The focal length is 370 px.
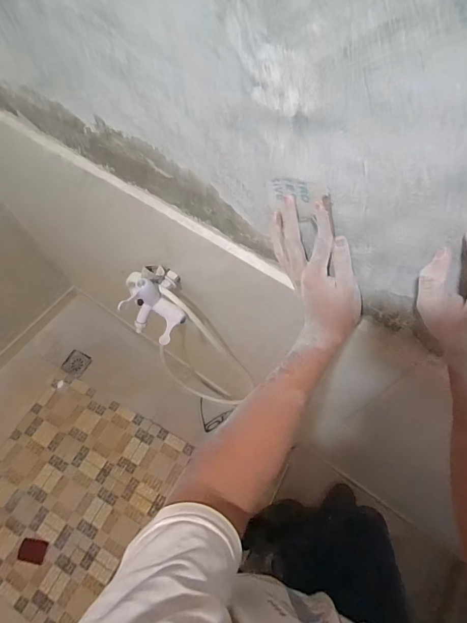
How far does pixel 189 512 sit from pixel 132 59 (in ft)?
1.56

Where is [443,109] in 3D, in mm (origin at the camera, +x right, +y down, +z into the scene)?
(147, -142, 261)

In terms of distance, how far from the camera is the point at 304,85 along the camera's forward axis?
1.027ft

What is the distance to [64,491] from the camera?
150.4 centimetres

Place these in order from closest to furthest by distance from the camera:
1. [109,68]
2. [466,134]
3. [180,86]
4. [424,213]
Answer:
[466,134] → [424,213] → [180,86] → [109,68]

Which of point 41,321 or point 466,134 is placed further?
point 41,321

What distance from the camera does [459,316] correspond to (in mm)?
329

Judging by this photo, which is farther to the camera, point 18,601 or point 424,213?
point 18,601

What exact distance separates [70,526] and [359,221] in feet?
5.21

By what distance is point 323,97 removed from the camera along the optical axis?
1.017 feet

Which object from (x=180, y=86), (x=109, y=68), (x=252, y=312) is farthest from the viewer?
(x=252, y=312)

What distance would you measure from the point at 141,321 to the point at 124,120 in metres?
0.42

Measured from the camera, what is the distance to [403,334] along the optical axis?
499mm

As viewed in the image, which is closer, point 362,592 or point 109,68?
point 109,68

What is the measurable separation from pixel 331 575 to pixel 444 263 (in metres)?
1.26

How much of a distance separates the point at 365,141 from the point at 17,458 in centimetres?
181.7

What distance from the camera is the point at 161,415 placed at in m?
1.59

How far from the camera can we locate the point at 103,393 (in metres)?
1.71

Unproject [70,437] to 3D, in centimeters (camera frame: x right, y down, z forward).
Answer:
(-70.2, 54.6, 161.0)

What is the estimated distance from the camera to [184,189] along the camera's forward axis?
557 millimetres

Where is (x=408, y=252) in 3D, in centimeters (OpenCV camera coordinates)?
(18.0, -6.0, 38.3)

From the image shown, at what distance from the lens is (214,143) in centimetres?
43.8

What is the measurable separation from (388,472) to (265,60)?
1337 mm
